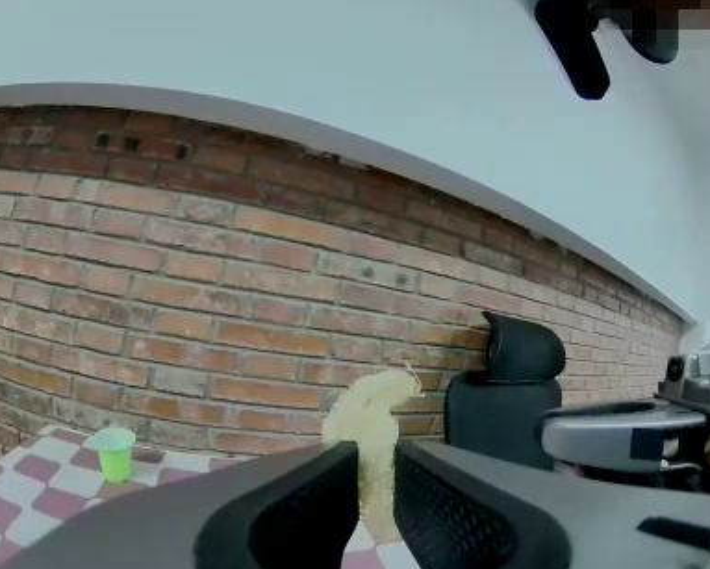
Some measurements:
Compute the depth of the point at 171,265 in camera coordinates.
~524 mm.
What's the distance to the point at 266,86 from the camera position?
~450 mm.
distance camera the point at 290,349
~582 mm.
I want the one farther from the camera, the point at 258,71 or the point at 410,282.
The point at 410,282.
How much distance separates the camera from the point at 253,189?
~576 mm.
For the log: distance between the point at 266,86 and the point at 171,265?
~388 mm.
